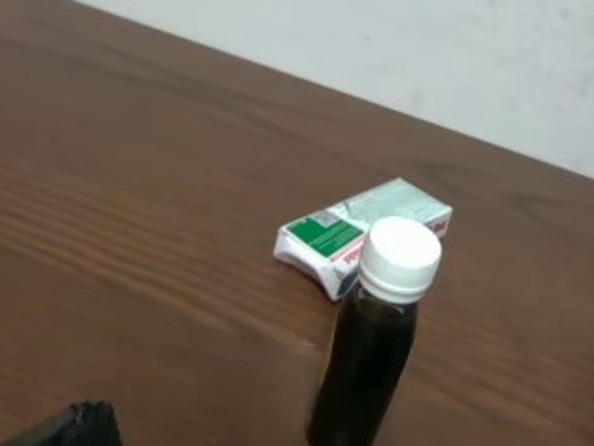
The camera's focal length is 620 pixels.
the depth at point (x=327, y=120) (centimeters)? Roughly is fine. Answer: I'd say 56 cm.
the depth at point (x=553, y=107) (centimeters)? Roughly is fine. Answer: I'd say 56 cm.
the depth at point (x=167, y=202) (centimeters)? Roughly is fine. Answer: I'd say 42 cm.
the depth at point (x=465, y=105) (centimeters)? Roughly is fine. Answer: I'd say 58 cm.
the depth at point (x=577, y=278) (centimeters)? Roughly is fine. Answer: I'd say 43 cm.
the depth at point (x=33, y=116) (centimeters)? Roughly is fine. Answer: I'd say 47 cm.
